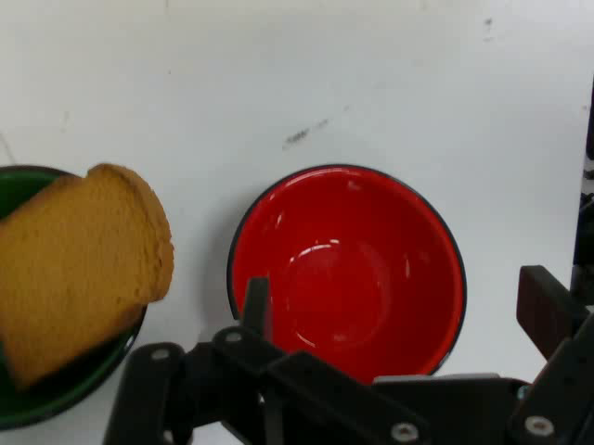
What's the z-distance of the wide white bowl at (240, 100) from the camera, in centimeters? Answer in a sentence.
No wide white bowl in view, so I can't say.
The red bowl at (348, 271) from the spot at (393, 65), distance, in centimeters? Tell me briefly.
Close to 20.3 cm.
